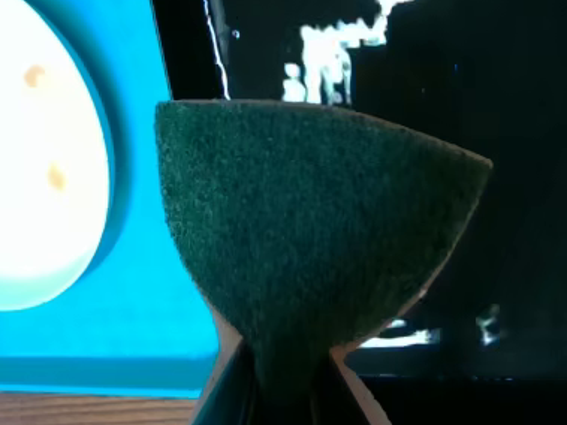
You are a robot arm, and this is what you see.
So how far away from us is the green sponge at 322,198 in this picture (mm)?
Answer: 76 millimetres
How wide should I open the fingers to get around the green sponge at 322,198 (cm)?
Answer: 4.5 centimetres
